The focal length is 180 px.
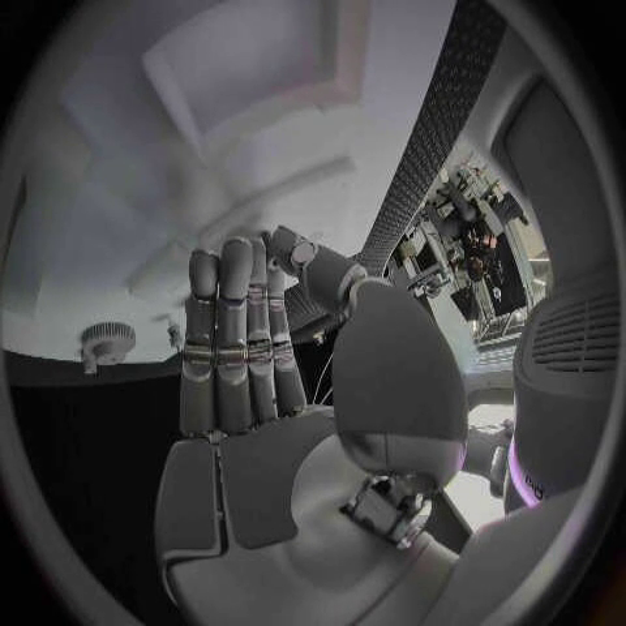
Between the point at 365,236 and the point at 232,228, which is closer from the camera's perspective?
the point at 232,228

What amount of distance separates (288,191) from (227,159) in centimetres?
4.2

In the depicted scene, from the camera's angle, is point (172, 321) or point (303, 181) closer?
point (303, 181)

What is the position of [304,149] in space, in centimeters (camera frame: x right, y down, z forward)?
(-0.2, -7.1, 8.0)

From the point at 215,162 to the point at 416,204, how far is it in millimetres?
247

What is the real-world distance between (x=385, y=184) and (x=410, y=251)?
1.325 m

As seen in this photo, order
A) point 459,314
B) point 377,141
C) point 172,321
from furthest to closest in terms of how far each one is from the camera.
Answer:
point 459,314
point 172,321
point 377,141

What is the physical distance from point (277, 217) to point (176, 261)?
0.076 metres

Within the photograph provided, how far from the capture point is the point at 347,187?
12.0 cm

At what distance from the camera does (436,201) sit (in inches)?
71.81

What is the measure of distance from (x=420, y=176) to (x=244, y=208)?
0.183 metres

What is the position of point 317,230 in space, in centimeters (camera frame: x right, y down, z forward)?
(0.8, -5.9, 15.2)

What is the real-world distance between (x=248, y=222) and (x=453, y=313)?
10.934 feet

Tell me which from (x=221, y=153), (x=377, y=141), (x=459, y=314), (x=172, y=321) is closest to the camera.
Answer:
(x=221, y=153)

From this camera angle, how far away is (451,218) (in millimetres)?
1670

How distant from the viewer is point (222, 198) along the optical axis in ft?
0.278

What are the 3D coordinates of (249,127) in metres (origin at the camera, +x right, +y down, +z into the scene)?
(-0.026, -0.065, 0.058)

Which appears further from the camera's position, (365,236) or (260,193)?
(365,236)

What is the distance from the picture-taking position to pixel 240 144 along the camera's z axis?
0.062 m

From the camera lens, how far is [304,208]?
11.9 centimetres

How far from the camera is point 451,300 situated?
236.3 cm

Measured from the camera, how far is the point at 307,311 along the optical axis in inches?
17.86

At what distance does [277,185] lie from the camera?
0.093 m
